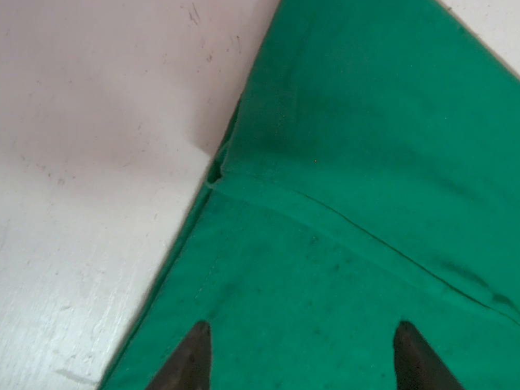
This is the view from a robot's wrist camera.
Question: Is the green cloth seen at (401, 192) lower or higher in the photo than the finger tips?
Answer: higher

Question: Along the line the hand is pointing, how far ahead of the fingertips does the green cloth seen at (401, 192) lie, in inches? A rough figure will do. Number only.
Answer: 3

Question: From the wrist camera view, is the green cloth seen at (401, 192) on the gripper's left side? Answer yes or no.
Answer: no

